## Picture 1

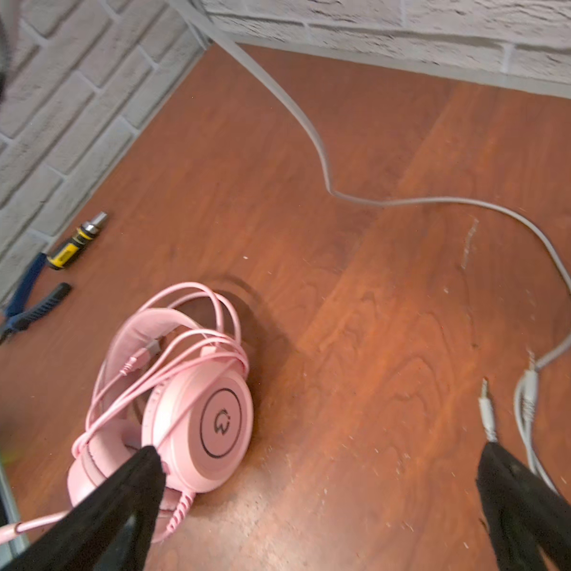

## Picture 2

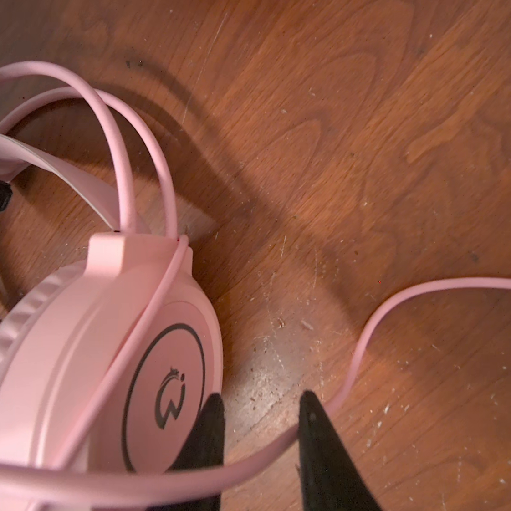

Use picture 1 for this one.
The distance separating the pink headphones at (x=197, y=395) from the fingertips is nineteen centimetres.
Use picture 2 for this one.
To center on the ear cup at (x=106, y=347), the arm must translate left.
